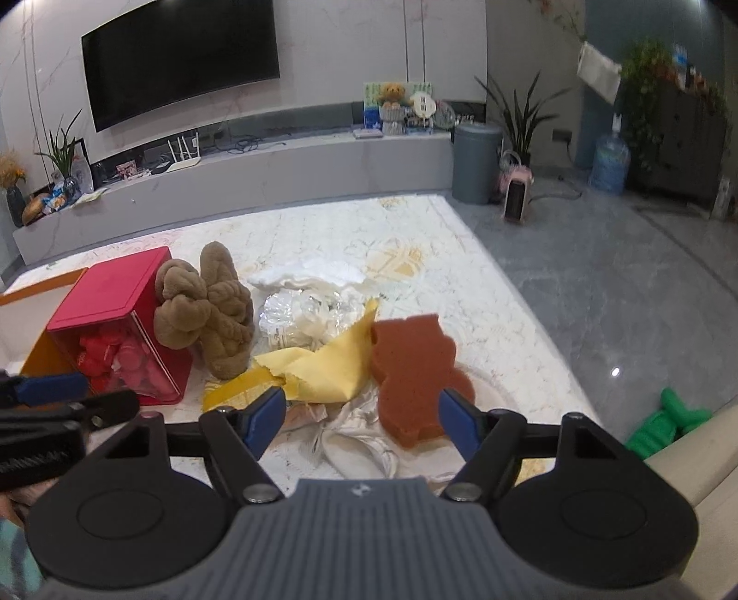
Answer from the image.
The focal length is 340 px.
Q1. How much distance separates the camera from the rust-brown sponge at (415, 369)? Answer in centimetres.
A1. The depth is 26.7 cm.

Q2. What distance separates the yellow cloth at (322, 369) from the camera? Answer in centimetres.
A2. Roughly 26.6 cm from the viewpoint.

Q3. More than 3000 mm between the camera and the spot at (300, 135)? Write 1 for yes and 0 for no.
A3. 0

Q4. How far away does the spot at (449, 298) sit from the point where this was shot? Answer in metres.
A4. The depth is 0.400 m.

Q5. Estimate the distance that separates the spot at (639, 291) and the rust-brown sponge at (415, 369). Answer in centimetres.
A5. I get 126.5 cm.

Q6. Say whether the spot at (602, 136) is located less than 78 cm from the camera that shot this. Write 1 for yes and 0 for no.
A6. 0

